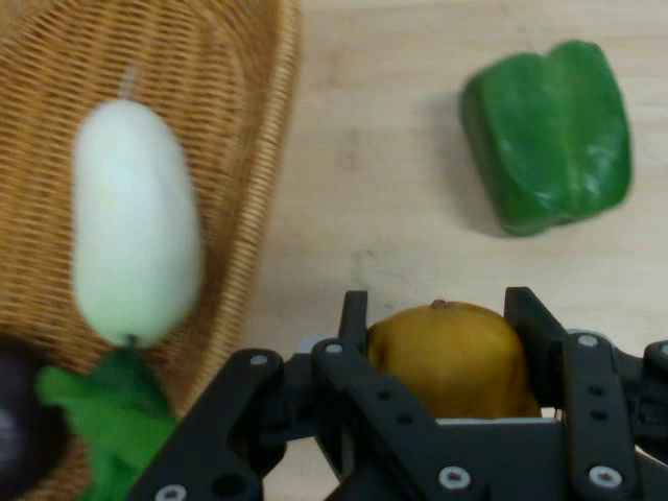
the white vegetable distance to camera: 294 millimetres.
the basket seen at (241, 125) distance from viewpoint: 351 millimetres.
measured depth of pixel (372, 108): 344 millimetres.
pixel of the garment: No garment in view.
